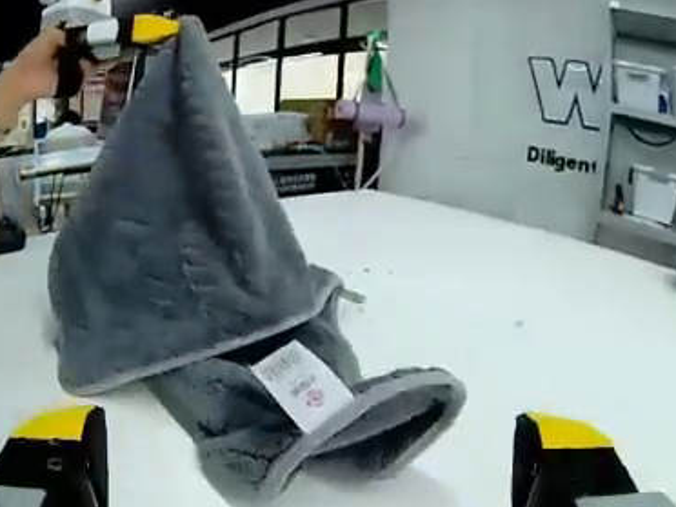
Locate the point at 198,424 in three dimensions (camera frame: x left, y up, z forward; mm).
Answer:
(92, -118, 231)

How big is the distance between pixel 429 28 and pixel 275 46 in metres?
2.65

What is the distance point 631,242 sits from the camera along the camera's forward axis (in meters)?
1.90

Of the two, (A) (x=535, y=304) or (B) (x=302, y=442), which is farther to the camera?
(A) (x=535, y=304)

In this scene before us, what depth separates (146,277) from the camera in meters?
0.25

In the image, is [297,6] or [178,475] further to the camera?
[297,6]

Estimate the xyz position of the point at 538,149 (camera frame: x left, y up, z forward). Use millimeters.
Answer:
(-1369, 678, 2274)

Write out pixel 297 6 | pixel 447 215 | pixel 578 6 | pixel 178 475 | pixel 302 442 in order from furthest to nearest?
pixel 297 6
pixel 578 6
pixel 447 215
pixel 178 475
pixel 302 442

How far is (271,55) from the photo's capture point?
4426 mm

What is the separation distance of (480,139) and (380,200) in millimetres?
1743

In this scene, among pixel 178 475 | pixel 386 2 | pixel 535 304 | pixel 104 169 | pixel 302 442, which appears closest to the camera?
pixel 302 442

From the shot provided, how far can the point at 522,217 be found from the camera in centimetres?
222.5

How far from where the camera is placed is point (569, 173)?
216.6 cm

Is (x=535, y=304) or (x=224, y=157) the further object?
(x=535, y=304)

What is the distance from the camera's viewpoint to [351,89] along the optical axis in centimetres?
376.2

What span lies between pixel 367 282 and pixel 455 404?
0.33m

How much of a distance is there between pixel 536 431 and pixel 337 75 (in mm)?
4249

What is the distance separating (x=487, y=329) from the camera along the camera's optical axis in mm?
411

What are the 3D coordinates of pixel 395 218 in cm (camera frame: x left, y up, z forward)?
(-13.6, 8.1, 89.9)

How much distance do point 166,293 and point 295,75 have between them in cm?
454.9

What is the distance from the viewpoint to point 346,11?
11.712ft

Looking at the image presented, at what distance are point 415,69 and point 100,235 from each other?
9.136 ft

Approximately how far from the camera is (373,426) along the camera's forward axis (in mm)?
190
